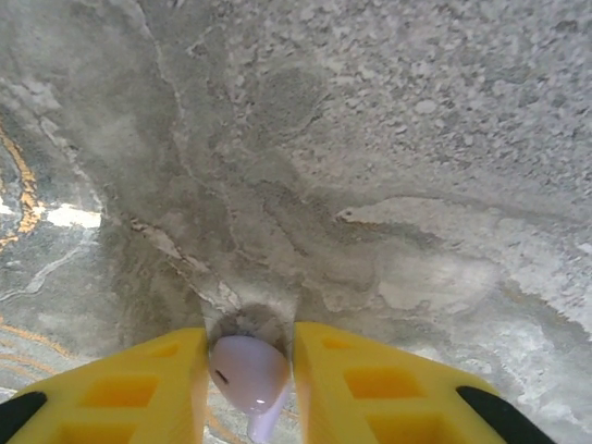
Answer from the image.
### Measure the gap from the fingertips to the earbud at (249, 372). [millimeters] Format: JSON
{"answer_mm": 8}

